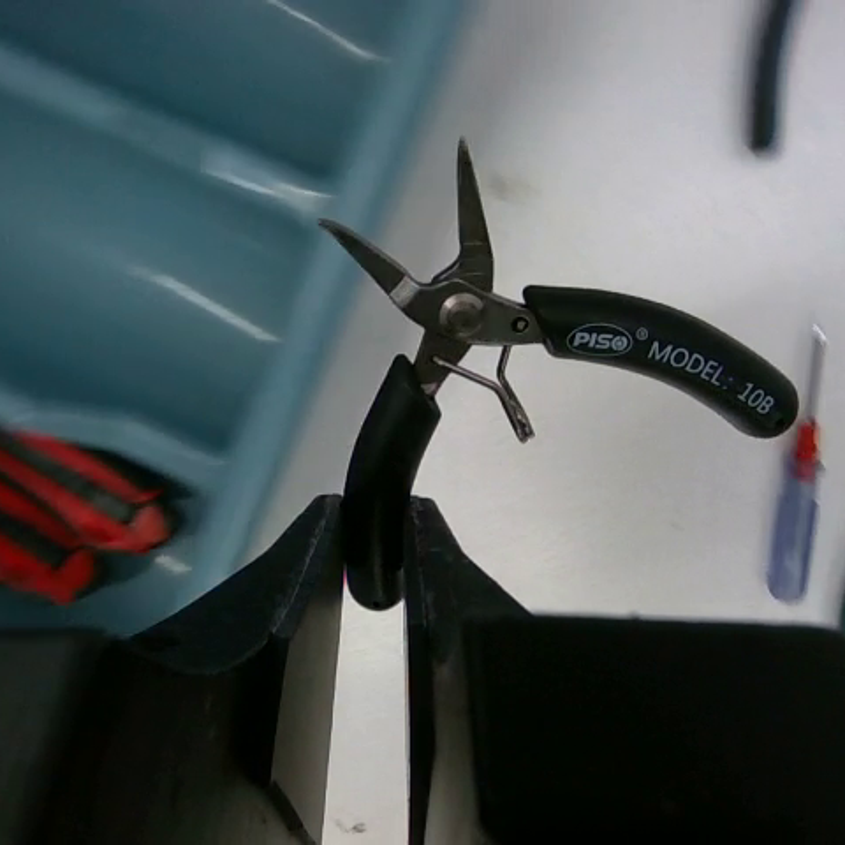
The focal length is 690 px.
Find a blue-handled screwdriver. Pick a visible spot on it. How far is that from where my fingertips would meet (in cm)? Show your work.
Where the fingertips would meet: pixel (370, 511), depth ≈ 14.9 cm
Blue-handled screwdriver: pixel (796, 518), depth ≈ 31.1 cm
Forward = object depth - fingertip depth = 31.1 - 14.9 = 16.2 cm
Right of the fingertips ≈ 18.8 cm
Down from the fingertips ≈ 2.2 cm
Total distance = sqrt(forward^2 + right^2 + down^2) = sqrt(16.2^2 + 18.8^2 + 2.2^2) = 24.9 cm
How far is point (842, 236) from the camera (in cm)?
28.9
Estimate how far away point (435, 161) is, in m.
0.30
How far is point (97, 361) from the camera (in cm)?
31.4
